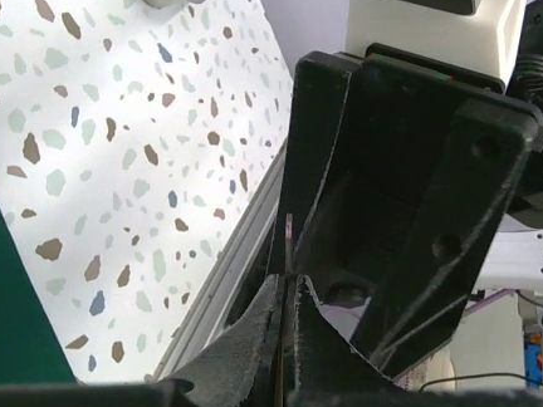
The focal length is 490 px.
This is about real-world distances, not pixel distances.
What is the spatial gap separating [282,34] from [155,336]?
466 mm

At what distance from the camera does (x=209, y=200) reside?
1.677 feet

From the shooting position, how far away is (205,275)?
49.2 cm

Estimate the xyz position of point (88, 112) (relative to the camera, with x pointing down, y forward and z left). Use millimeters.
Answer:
(-70, 388, 139)

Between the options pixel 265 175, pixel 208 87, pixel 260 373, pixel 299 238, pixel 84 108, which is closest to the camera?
pixel 260 373

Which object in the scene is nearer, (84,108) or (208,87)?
(84,108)

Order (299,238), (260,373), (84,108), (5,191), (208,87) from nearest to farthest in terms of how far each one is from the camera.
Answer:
(260,373) < (299,238) < (5,191) < (84,108) < (208,87)

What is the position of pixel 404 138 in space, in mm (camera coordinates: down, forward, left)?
(-21, 155, -43)

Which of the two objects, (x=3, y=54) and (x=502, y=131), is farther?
(x=3, y=54)

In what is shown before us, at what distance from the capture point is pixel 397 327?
15.6 cm

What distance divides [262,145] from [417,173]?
18.36 inches

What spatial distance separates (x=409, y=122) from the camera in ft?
0.500

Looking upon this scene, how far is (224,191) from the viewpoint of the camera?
53.6 cm

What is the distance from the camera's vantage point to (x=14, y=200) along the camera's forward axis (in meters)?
0.330

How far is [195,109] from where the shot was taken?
50.5cm

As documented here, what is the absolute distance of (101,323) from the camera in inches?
14.92

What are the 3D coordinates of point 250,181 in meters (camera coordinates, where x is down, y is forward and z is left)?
(-0.026, 0.585, 0.023)

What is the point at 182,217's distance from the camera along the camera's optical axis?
472 millimetres

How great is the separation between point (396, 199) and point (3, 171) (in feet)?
0.872

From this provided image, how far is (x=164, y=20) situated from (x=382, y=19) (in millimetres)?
368

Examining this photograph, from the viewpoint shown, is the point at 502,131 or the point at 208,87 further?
the point at 208,87

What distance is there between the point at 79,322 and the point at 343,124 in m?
0.280
